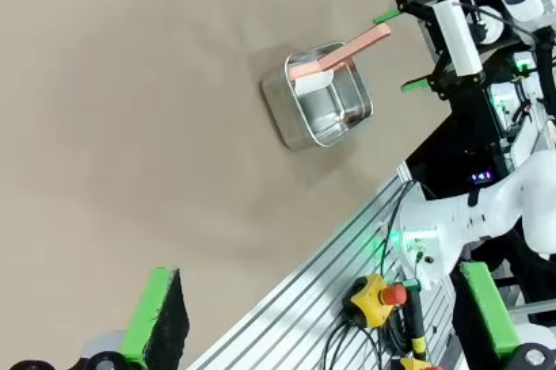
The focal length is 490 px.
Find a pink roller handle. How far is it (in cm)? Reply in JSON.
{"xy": [373, 35], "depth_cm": 59.9}
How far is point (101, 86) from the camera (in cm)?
45.0
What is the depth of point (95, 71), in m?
0.449
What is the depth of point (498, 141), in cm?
206.5
